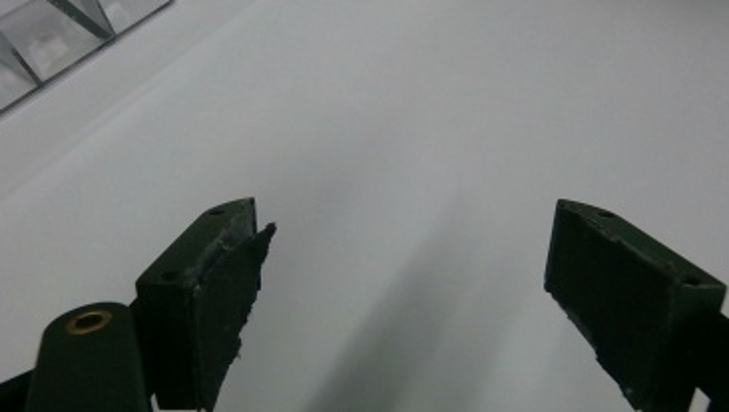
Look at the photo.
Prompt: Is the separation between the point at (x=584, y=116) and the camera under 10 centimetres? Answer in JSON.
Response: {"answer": false}

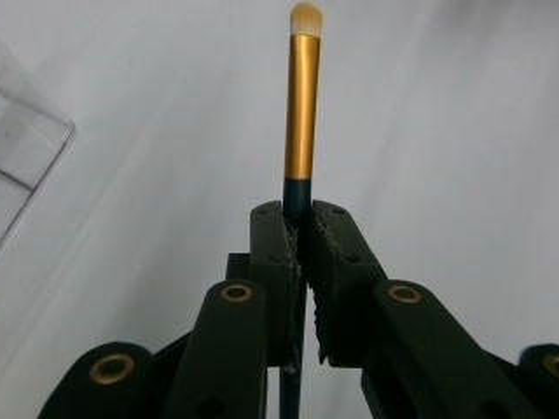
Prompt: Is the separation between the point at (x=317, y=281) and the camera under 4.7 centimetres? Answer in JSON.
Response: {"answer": false}

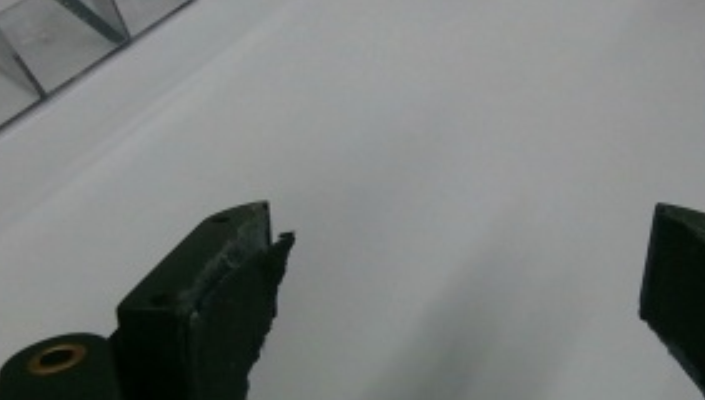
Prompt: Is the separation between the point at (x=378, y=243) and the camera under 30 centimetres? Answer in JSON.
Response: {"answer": true}

